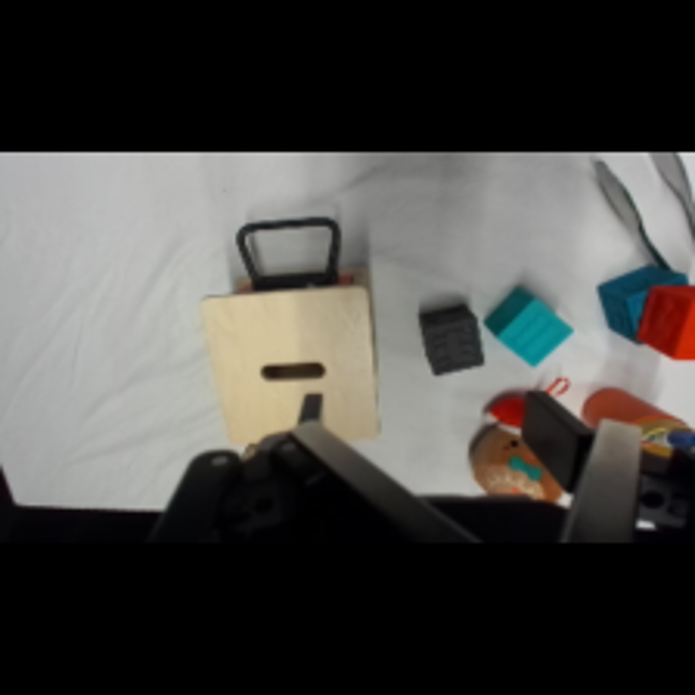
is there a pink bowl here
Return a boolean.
False
Give the pixel coordinates of a dark grey cube. (Use "null" if it's out of view.)
<451, 336>
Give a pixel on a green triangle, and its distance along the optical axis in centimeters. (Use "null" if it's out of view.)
null
At which pixel can you see any box, and how far away, in centimeters? (Use "null" if it's out of view.)
<293, 364>, 38.8 cm
Point to a thin black loop handle, then give the depth in centimeters. (Use "null" if it's out of view.)
<286, 252>, 42.6 cm
Before the grasp: does the teal cube at pixel <529, 324> fit within a 20 cm grip aperture? Return a boolean. (Use "null" if it's out of view.)
True
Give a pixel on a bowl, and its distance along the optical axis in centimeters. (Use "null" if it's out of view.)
null
